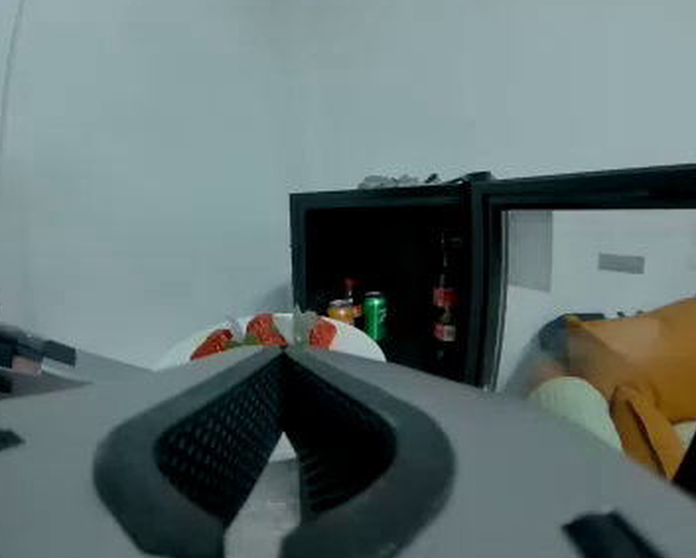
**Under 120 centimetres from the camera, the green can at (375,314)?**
yes

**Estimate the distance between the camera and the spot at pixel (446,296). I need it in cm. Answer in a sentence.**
The camera sees the spot at pixel (446,296) at a depth of 65.5 centimetres.

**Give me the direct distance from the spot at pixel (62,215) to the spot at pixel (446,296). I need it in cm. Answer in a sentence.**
distance from the spot at pixel (62,215) to the spot at pixel (446,296) is roughly 80.9 centimetres

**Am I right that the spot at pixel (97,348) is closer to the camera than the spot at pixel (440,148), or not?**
yes

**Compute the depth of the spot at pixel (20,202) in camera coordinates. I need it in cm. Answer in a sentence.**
In this image, the depth of the spot at pixel (20,202) is roughly 32.8 centimetres.

